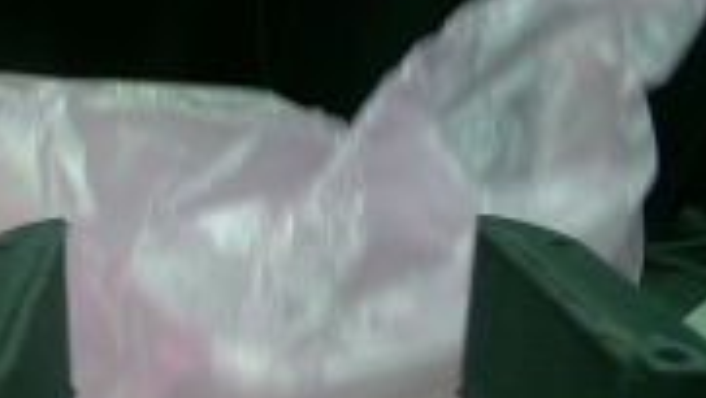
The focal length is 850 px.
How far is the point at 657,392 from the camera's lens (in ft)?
0.236

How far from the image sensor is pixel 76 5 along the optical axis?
4.969ft

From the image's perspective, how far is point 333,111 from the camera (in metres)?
1.715

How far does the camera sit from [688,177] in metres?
1.740

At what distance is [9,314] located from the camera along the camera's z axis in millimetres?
71

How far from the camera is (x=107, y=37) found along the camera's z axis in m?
1.605

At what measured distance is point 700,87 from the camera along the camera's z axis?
65.07 inches

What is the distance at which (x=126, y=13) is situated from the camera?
62.97 inches

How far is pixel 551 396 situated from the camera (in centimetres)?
8.2
